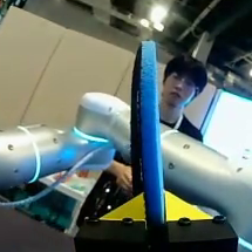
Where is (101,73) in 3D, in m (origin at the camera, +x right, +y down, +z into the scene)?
(-0.232, -0.479, 2.240)

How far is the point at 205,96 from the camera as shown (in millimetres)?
2046

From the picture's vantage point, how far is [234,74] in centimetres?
826.9

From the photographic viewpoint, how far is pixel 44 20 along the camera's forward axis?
2308 mm

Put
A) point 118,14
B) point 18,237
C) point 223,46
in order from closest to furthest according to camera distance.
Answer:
1. point 18,237
2. point 223,46
3. point 118,14

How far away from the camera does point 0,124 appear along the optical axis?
2339 millimetres

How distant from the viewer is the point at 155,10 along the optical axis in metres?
7.580

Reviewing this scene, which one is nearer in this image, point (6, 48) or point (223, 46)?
point (6, 48)

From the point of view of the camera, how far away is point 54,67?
7.535ft

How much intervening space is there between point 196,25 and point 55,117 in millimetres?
6538

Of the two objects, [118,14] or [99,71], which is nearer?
[99,71]

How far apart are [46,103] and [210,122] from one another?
150.8 cm

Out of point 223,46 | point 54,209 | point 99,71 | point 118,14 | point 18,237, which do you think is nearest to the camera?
point 18,237

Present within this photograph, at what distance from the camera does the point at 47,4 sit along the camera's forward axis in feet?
27.264

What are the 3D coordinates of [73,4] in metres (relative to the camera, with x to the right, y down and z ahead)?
(-2.087, -4.452, 8.311)

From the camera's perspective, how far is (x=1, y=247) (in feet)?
2.157

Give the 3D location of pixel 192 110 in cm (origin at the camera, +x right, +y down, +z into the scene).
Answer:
(57.0, -12.6, 206.6)

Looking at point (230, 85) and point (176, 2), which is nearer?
point (176, 2)

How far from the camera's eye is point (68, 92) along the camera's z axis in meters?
2.280

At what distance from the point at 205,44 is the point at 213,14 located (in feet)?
3.812

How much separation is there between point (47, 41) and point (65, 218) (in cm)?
165.4

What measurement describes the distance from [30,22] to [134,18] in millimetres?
6667

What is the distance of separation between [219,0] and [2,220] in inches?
279.08
